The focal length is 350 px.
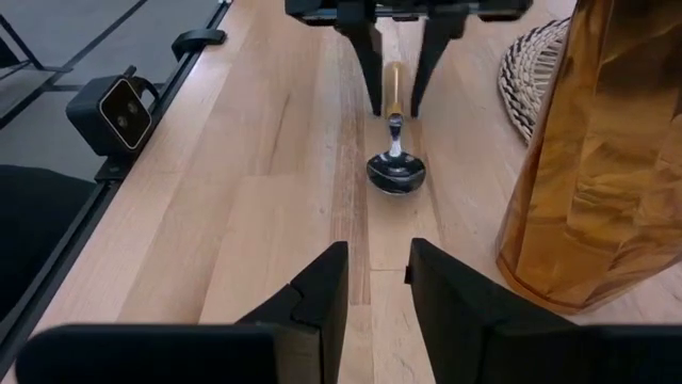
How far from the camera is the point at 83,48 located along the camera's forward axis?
6.939ft

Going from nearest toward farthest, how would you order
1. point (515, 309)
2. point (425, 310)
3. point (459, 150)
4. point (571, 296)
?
point (515, 309) → point (425, 310) → point (571, 296) → point (459, 150)

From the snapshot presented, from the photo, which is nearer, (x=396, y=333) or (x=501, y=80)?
(x=396, y=333)

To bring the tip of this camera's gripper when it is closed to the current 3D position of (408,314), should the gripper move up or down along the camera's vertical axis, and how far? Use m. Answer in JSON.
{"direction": "down", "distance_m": 0.046}

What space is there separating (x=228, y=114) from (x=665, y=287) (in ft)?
1.08

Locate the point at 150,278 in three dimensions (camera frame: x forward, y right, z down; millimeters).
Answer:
(204, -114, 51)

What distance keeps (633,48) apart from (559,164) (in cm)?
4.7

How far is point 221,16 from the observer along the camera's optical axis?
0.46 meters

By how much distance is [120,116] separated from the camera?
257 millimetres

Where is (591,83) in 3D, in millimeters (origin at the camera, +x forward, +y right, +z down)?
(111, 81, -36)

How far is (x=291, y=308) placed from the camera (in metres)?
0.06

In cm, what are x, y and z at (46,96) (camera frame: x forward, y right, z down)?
(177.4, -154.3, -50.6)

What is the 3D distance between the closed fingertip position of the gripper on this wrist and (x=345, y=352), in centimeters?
8.8

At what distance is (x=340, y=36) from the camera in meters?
0.40

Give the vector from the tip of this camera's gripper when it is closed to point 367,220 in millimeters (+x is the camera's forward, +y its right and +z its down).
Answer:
(117, 6, -1)

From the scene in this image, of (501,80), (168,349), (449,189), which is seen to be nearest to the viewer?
(168,349)

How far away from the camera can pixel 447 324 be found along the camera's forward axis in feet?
0.25

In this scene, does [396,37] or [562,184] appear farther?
[396,37]

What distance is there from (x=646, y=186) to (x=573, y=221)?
2.9cm

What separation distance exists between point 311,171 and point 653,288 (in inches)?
8.59

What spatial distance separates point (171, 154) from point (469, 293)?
27.1 cm

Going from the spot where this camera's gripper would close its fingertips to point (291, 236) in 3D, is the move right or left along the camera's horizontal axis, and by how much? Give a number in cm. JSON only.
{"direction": "left", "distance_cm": 4.3}

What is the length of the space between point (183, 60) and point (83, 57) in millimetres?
2255

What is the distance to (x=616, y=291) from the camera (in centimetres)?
15.6

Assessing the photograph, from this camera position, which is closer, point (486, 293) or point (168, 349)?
point (168, 349)

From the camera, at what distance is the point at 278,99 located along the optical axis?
0.32 metres

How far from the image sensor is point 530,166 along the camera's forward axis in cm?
15.1
